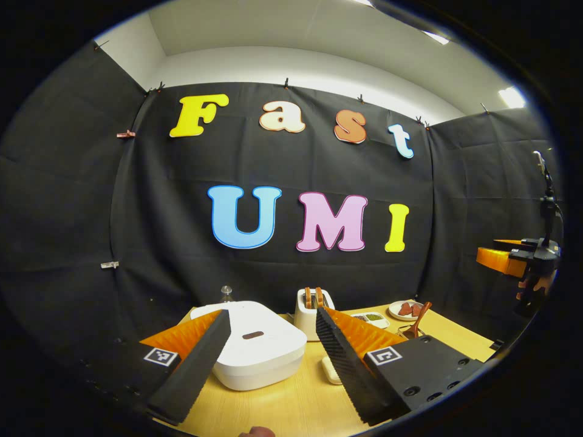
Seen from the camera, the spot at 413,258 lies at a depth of 978 mm.
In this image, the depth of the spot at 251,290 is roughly 814 mm.
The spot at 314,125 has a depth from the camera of 896 mm.
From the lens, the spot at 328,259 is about 884 mm away.
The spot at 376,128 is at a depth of 969 mm.
